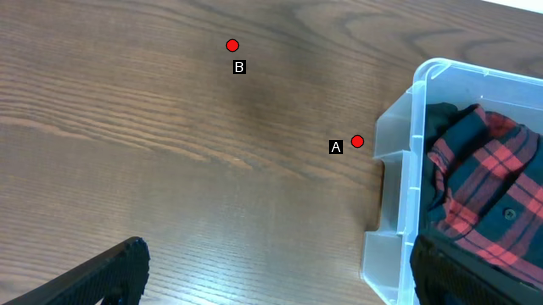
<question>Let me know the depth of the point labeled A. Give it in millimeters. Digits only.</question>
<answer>396</answer>
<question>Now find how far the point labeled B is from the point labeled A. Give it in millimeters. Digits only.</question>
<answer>230</answer>
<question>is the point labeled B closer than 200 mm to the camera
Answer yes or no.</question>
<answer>No.</answer>
